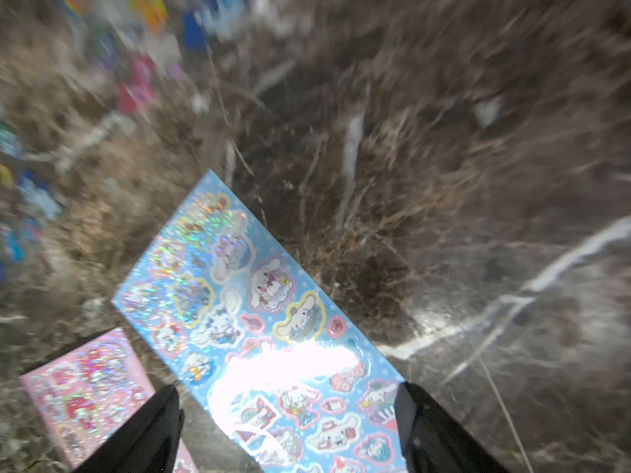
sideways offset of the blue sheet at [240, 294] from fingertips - 2 centimetres left
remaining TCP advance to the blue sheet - 4 centimetres
